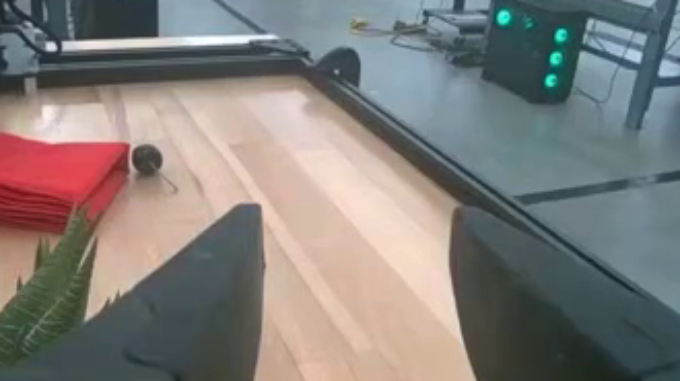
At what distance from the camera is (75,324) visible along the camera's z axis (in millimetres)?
220

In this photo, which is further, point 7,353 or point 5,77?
point 5,77

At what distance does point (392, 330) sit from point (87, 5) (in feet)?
7.40

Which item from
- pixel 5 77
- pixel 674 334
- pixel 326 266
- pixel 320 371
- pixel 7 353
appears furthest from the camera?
pixel 5 77

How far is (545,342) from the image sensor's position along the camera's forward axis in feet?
0.25

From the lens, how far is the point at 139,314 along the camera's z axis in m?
0.07

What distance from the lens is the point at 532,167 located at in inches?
111.61

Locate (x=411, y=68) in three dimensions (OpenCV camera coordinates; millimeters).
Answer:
(418, -728, 3973)

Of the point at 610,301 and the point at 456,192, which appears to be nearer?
the point at 610,301

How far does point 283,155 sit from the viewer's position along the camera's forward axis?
624 mm

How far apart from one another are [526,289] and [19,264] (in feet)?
1.36

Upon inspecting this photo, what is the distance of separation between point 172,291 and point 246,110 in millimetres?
661

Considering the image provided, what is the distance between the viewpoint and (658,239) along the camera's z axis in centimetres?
240.4

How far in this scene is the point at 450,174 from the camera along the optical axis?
0.59 meters

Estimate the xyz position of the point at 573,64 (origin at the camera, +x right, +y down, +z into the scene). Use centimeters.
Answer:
(124.6, -67.7, 361.5)

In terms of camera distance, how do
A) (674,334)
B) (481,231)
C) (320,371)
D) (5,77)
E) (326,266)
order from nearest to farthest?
(674,334)
(481,231)
(320,371)
(326,266)
(5,77)

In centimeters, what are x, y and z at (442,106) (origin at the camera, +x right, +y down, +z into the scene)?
(52.0, -43.9, 346.2)

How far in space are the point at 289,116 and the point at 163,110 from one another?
0.443ft

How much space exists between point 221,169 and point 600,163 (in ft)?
8.71

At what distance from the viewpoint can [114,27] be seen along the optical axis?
7.744 feet

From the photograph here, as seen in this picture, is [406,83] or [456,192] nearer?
[456,192]

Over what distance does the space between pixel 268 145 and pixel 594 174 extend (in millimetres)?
2466

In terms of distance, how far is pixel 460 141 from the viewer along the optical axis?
9.971ft
